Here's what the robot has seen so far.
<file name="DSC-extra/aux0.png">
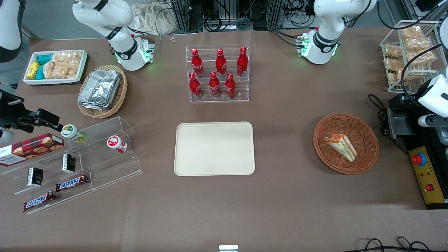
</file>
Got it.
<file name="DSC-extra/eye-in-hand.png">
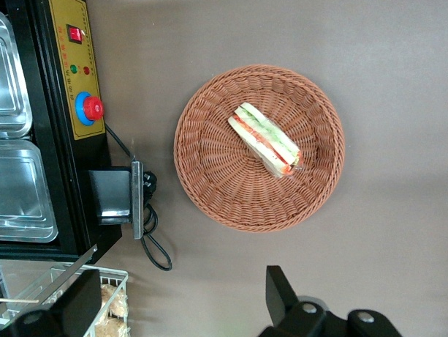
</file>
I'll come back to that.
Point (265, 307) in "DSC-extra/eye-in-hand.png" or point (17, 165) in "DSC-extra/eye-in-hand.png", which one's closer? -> point (17, 165) in "DSC-extra/eye-in-hand.png"
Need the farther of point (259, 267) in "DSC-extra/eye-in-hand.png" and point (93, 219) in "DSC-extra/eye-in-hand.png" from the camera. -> point (259, 267) in "DSC-extra/eye-in-hand.png"
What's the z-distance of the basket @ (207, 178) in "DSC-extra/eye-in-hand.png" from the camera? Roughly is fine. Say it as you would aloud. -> fifty-six centimetres
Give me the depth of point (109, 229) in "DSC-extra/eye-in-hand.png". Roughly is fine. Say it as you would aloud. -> fifty-eight centimetres
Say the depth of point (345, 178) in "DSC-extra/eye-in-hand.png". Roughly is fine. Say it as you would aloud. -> fifty-three centimetres
